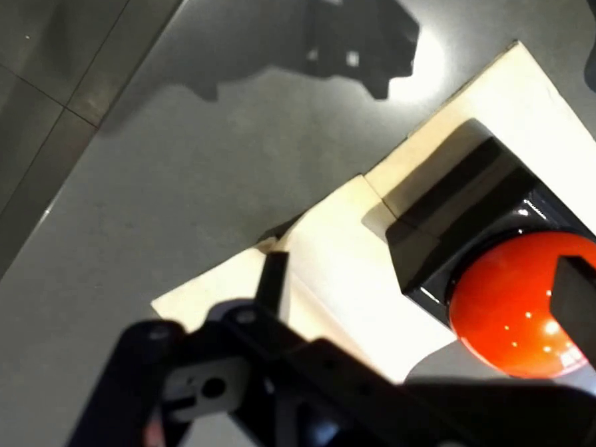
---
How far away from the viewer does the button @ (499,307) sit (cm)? 23.4cm
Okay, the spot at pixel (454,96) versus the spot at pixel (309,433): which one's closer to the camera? the spot at pixel (309,433)
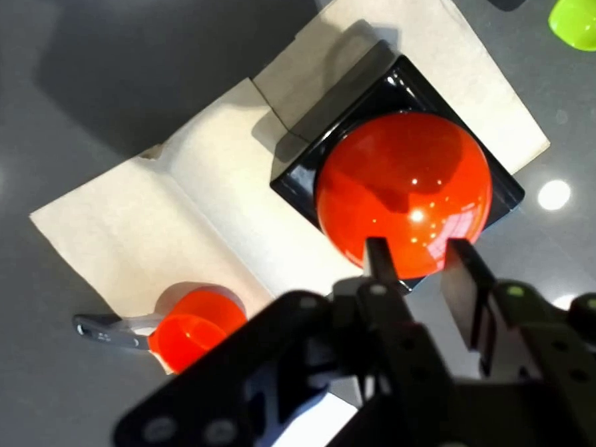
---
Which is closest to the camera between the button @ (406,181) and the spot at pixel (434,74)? the button @ (406,181)
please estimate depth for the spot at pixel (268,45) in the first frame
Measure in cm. 28.0cm
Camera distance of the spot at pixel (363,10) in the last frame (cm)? 28.6cm
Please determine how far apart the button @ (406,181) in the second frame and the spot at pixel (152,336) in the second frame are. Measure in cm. 23.7cm
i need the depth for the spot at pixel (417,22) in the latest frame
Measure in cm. 28.8cm
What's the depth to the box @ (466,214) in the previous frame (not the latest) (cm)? 26.5cm
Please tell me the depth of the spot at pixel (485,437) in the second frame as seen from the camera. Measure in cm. 7.5cm
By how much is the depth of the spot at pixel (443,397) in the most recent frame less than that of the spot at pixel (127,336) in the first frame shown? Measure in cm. 3.0cm
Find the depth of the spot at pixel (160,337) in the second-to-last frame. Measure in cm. 10.7cm
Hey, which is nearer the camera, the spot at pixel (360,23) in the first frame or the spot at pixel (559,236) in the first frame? the spot at pixel (559,236) in the first frame
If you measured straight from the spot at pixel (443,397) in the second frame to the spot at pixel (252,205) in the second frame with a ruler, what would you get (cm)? 27.0cm
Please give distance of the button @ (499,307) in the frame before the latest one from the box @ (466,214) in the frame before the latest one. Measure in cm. 5.6cm
